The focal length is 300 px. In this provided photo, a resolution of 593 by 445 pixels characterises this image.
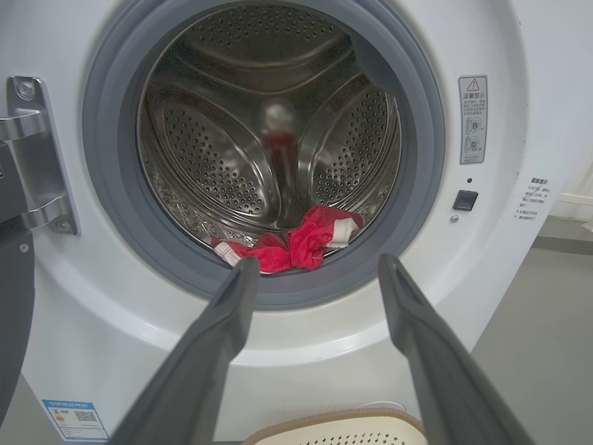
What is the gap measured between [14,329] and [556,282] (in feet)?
5.059

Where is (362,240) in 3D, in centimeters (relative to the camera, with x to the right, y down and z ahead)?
(8.7, 2.5, 39.0)

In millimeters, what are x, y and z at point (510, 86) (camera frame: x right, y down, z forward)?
(195, -124, 264)

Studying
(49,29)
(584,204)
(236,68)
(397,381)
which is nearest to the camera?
(49,29)

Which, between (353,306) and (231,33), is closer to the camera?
(353,306)

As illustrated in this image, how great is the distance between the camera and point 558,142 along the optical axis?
0.277m

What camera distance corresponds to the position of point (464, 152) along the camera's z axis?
11.75 inches

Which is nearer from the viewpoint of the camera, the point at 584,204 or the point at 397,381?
the point at 397,381

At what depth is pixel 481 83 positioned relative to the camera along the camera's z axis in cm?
26.8

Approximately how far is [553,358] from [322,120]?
88.2 cm

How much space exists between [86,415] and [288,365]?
1.006 ft

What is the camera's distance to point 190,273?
34.8cm

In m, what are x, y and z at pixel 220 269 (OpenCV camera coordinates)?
(-0.097, 0.062, 0.392)

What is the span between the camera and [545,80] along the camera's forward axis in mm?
251

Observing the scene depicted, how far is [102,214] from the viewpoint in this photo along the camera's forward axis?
31.2cm

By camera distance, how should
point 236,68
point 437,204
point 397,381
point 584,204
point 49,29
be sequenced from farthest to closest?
point 584,204
point 236,68
point 397,381
point 437,204
point 49,29

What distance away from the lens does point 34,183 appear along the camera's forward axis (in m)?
0.278

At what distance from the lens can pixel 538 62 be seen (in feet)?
0.803

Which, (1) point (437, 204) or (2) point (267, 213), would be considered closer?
(1) point (437, 204)

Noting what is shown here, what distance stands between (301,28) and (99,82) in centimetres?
40.8

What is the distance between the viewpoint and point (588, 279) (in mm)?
1145

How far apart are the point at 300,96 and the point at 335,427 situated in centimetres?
58.2

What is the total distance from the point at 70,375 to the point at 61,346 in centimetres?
5.6
